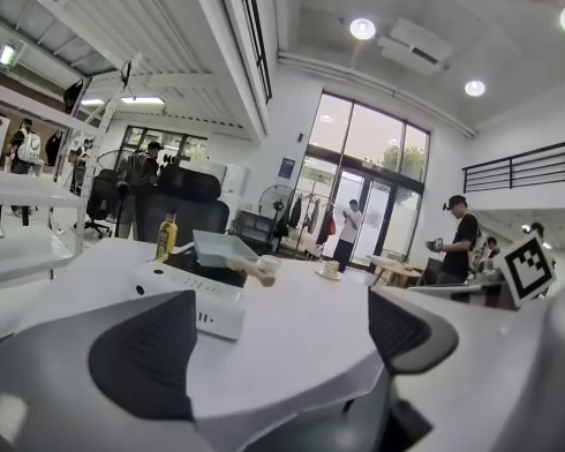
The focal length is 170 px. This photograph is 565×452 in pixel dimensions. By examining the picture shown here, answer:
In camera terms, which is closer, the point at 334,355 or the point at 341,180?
the point at 334,355

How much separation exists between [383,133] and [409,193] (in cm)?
175.1

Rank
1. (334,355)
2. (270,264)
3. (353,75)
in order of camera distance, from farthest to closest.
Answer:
(353,75) > (270,264) > (334,355)

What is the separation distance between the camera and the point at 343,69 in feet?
9.84

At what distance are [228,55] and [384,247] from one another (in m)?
4.72

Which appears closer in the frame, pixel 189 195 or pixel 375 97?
pixel 189 195

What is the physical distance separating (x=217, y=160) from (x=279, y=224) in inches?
79.87

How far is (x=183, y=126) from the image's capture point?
141.16 inches

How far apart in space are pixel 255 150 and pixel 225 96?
1.63 metres

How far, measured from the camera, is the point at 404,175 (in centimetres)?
383.0

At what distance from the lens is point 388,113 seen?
3783mm

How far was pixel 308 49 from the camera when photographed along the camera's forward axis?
3.04 metres

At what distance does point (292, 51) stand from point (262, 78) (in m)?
1.57

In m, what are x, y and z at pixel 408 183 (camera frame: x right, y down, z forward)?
(3.288, -1.034, 3.843)

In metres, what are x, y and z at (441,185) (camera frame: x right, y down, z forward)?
(4.187, -0.982, 3.547)

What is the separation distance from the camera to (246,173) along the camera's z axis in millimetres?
3518

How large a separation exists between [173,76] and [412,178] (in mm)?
5598

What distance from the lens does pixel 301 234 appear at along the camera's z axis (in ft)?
11.63

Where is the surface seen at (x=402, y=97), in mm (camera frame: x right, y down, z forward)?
(3067, -3173, 3148)

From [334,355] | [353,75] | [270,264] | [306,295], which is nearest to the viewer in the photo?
[334,355]

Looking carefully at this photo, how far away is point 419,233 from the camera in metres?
3.79

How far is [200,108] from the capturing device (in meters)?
2.94

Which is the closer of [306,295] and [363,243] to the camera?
[306,295]
